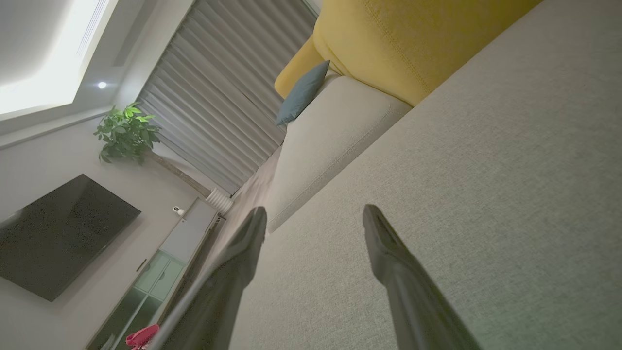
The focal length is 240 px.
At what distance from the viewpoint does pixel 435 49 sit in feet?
1.54

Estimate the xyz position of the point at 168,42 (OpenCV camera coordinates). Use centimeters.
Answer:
(-196.3, -209.9, 322.1)

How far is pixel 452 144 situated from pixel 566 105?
3.84 inches

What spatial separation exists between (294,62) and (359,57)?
2190 millimetres

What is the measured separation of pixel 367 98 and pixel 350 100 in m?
0.12

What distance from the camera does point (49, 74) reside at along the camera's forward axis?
2454 millimetres

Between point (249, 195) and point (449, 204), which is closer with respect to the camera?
point (449, 204)

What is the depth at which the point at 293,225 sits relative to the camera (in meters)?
0.48

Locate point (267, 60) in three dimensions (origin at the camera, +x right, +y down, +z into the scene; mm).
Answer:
(-620, -1919, 3401)

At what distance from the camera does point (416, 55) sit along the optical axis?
19.06 inches

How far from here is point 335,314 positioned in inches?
9.60

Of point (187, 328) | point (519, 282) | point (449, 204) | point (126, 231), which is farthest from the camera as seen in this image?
point (126, 231)

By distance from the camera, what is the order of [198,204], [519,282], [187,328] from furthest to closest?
[198,204] → [519,282] → [187,328]

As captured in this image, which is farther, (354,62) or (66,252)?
(66,252)

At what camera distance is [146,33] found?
3.15 metres

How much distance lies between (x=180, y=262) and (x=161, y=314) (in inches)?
21.76

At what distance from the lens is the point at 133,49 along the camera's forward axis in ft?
10.54

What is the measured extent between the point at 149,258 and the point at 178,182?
1.65m

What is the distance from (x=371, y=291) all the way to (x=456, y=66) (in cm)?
49.6

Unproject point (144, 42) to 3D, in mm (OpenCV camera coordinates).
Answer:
(-2303, -2103, 3204)

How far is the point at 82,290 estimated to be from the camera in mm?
1993

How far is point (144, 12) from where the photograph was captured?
113.56 inches
